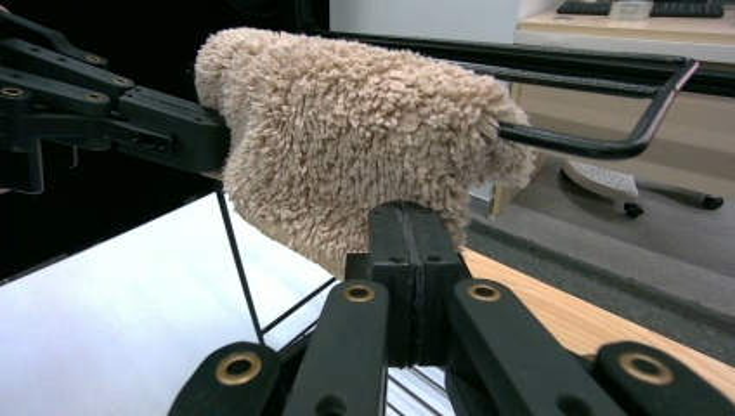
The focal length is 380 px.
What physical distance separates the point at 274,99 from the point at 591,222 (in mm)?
1635

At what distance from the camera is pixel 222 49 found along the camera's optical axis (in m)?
0.155

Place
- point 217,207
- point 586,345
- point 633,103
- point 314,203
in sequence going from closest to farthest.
point 314,203
point 586,345
point 217,207
point 633,103

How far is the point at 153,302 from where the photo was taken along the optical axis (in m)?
0.408

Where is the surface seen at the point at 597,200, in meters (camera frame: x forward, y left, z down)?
(1.610, -0.990, -0.032)

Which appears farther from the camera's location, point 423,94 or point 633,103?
point 633,103

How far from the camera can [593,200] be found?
1611mm

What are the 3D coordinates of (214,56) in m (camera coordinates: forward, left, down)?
(0.156, 0.064, -0.063)

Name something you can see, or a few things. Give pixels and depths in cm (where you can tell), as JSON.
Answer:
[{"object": "towel", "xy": [347, 139], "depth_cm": 13.1}, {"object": "rail", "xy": [588, 143]}]

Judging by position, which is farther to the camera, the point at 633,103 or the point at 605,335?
the point at 633,103

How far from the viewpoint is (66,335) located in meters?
0.375

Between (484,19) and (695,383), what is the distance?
1342 mm

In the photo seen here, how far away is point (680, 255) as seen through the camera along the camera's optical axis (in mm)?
1302

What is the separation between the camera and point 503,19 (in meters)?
1.156

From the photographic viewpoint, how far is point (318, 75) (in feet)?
0.431

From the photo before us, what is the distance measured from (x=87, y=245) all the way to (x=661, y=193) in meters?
2.349

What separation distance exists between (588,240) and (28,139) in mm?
1588

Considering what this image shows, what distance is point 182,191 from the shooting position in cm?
161.5
